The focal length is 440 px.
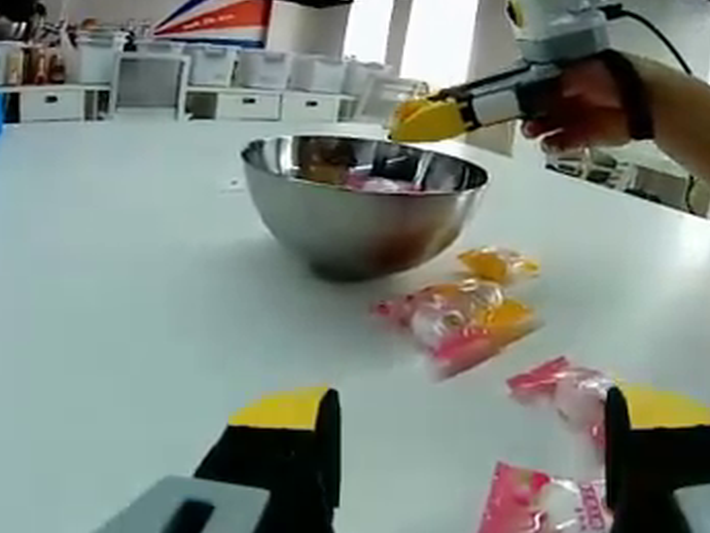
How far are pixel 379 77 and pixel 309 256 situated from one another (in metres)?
2.598

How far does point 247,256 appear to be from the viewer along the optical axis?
36.6 centimetres

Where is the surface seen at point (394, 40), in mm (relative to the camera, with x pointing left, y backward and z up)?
(-417, -5289, 3024)

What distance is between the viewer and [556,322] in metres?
0.299

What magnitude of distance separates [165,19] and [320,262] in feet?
25.335

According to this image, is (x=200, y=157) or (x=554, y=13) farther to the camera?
(x=200, y=157)

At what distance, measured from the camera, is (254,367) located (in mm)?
237

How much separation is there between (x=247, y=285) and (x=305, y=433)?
0.782 feet

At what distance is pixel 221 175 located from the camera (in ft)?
1.908

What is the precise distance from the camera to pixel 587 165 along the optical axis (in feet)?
7.866

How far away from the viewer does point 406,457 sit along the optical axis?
185 millimetres

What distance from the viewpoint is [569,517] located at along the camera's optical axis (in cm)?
12.7

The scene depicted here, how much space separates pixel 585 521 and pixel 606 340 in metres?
0.185

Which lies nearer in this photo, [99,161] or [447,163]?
[447,163]

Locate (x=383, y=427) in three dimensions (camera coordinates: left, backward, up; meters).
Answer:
(-0.010, -0.203, -0.079)

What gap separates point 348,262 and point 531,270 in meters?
0.179

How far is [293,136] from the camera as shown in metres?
0.396

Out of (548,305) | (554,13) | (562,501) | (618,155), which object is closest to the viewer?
(562,501)

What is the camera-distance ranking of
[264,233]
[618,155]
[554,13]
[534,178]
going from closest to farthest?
[554,13] < [264,233] < [534,178] < [618,155]

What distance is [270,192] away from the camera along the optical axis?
28.2 cm

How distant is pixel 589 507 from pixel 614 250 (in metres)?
0.404

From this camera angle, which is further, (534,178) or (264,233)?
(534,178)

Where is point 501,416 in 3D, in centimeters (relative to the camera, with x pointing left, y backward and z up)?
(-7.1, -20.9, -8.1)
